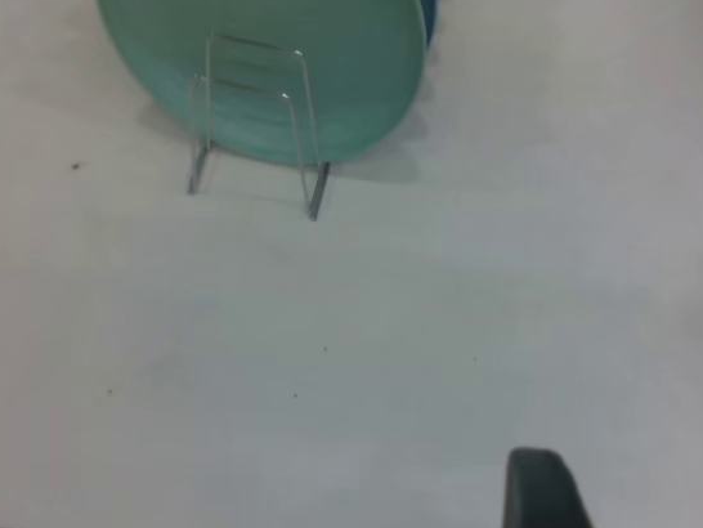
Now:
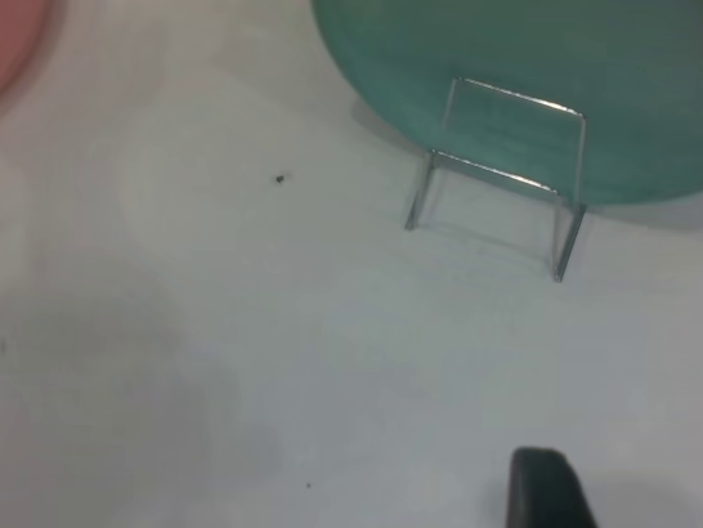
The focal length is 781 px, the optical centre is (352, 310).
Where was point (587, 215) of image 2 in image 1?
[331, 176]
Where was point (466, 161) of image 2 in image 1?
[231, 138]
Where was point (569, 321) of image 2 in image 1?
[325, 247]
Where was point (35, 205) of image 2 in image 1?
out of view
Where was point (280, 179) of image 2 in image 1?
[74, 166]
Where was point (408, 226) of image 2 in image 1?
[189, 192]
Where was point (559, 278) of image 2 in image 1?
[314, 219]
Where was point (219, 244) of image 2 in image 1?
[20, 217]
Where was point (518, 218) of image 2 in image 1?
[277, 181]
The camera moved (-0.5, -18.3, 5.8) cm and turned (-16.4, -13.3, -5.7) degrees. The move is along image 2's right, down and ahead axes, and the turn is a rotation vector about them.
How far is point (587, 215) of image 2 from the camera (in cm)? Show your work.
Match in image 1: (331, 176)
Lens distortion: small
With the camera's turn undone = (331, 176) rotated by (16.4, 13.3, 5.7) degrees = (550, -72)
Parallax in y = -72 − 215 = -287 px
Pixels from centre = -72 − 310 = -382 px
Depth = (focal length × move down − pixels from centre × move ahead) / parallax = (781 × (-18.3) − (-382) × 5.8) / (-287) = (-14292.3 − (-2215.6)) / (-287) = -12076.7 / (-287) = 42.1 cm
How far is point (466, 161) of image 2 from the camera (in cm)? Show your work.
Match in image 1: (231, 138)
Lens distortion: small
With the camera's turn undone = (231, 138) rotated by (16.4, 13.3, 5.7) degrees = (443, -122)
Parallax in y = -122 − 161 = -283 px
Pixels from centre = -122 − 310 = -432 px
Depth = (focal length × move down − pixels from centre × move ahead) / parallax = (781 × (-18.3) − (-432) × 5.8) / (-283) = (-14292.3 − (-2505.6)) / (-283) = -11786.7 / (-283) = 41.6 cm
